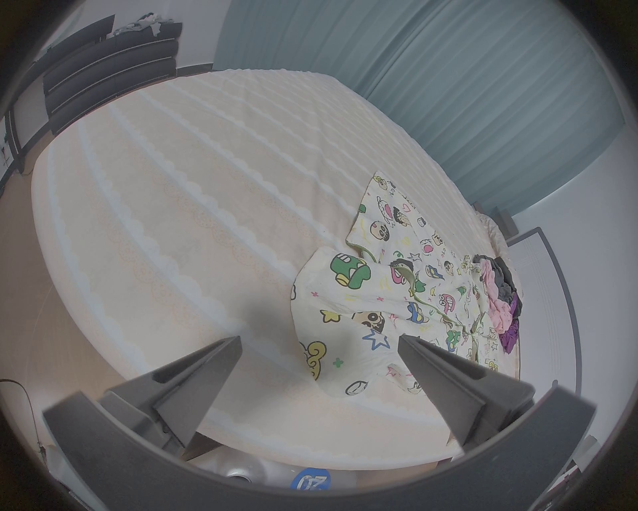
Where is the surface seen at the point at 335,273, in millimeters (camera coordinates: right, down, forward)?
(20, 21, 198)

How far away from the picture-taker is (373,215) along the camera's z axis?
0.936 feet

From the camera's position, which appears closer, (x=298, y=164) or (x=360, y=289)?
(x=360, y=289)

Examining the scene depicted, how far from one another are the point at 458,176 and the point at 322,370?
1.728m

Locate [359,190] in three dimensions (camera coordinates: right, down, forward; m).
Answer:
(0.077, -0.120, 0.304)

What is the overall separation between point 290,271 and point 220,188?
0.129m

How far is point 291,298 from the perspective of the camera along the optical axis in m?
0.169

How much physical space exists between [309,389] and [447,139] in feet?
5.425

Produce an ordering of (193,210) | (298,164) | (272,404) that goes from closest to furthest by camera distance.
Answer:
(272,404) → (193,210) → (298,164)

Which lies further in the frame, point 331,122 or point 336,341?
point 331,122

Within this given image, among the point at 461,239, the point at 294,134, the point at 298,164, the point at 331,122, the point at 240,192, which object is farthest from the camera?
the point at 461,239

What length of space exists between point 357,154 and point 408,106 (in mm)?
1169

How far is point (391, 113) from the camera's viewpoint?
1019mm

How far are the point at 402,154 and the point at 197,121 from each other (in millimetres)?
669

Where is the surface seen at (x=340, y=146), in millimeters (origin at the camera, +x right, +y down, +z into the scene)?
(52, -250, 352)

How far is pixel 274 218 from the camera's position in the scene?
0.648 feet

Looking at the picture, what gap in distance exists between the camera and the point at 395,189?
0.373m

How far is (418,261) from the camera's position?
0.984 ft

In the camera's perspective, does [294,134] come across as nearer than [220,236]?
No

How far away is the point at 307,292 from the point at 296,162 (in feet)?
0.678

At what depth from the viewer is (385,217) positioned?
0.300 metres

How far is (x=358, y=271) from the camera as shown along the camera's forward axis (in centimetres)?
20.4

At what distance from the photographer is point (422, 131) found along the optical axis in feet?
3.342
